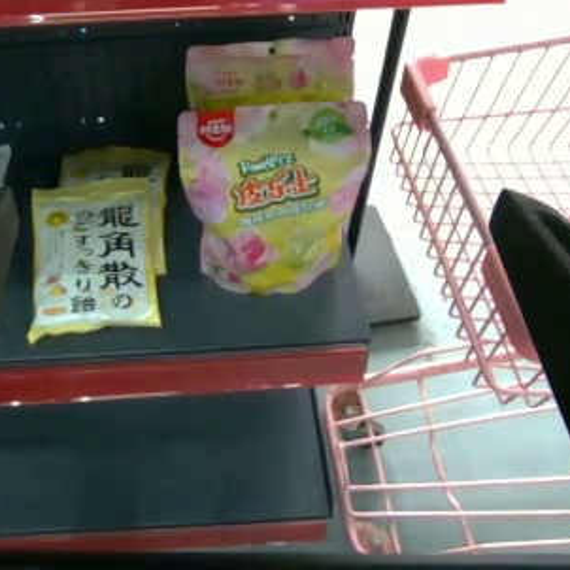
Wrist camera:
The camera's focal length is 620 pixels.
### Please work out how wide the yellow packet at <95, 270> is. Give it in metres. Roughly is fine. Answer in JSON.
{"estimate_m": 0.12}

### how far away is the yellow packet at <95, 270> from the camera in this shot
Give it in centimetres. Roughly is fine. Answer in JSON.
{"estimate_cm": 64}

